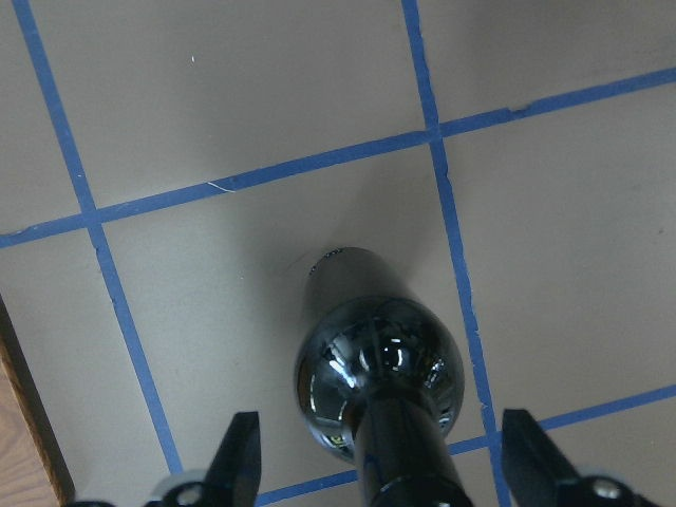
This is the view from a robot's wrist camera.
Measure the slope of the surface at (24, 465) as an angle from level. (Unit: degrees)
1
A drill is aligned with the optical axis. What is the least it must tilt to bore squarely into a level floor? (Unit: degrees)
11
